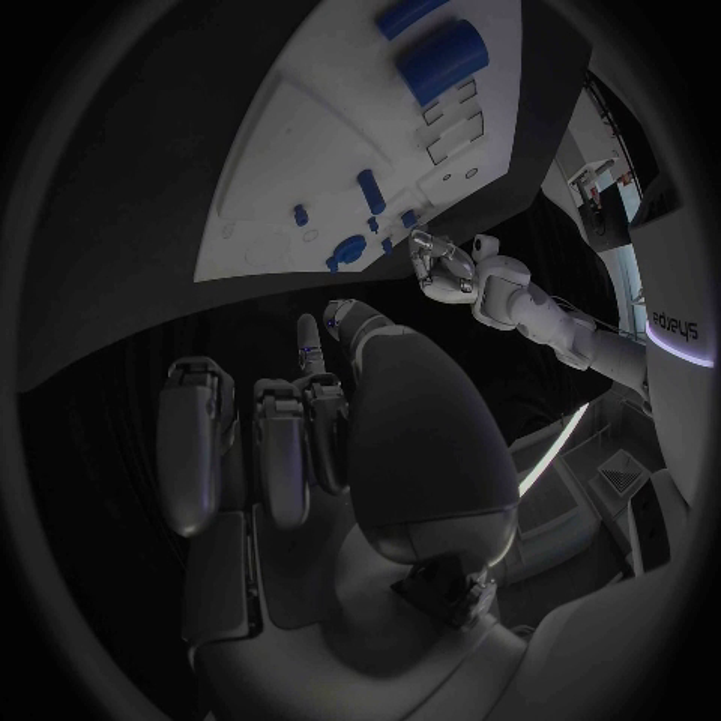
- range to the spot at pixel (391,158): 19 centimetres
- camera range to the spot at pixel (314,171): 16 centimetres
- measured depth of the spot at pixel (310,236): 28 centimetres
- measured depth of the spot at pixel (248,253): 24 centimetres
- camera distance the spot at pixel (284,286) minus the spot at pixel (188,242): 25 centimetres
- the spot at pixel (260,197) distance from lens: 16 centimetres
- 3D distance between the spot at pixel (314,171) and the spot at pixel (310,236): 13 centimetres
